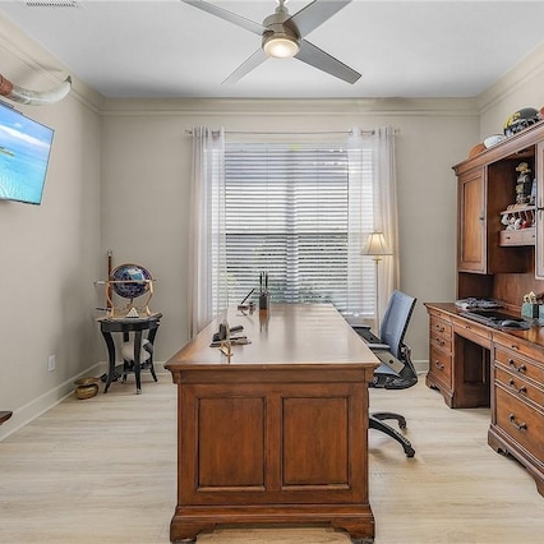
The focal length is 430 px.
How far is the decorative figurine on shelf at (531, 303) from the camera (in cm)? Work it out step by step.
Edges: (533, 290), (529, 319)
Real size ≈ 21.5 cm
Size in the image = √((533 − 529)² + (319 − 290)²) = 29 px
Depth = focal length × real size ÷ size in the image = 430 × 21.5 ÷ 29 = 318.8 cm
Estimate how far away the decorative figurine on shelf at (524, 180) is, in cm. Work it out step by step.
Edges: (524, 161), (524, 204)
Real size ≈ 32.6 cm
Size in the image = 204 − 161 = 43 px
Depth = focal length × real size ÷ size in the image = 430 × 32.6 ÷ 43 = 326.0 cm
